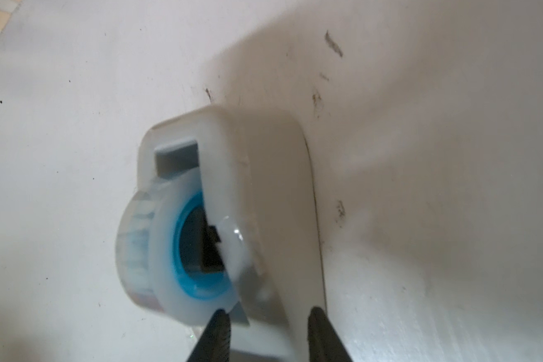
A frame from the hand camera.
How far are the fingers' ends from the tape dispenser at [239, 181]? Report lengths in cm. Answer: approximately 4.7cm
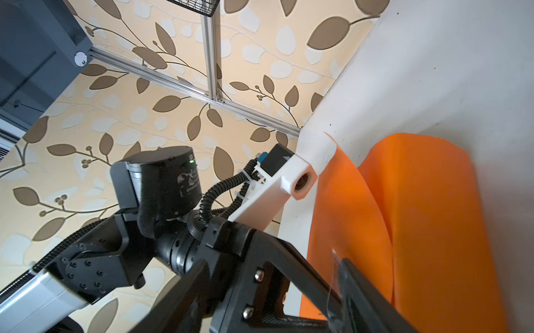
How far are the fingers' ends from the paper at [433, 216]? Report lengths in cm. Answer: approximately 10.9cm
